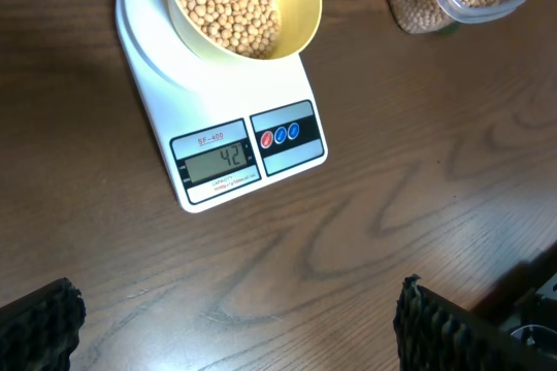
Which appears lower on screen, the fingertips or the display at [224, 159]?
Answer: The fingertips.
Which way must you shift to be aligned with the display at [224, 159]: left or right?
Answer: Left.
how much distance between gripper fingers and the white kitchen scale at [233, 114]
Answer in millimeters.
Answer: 209 mm.
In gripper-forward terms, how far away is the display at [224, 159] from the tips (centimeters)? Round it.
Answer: 19 cm.
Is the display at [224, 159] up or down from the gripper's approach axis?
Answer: Down.
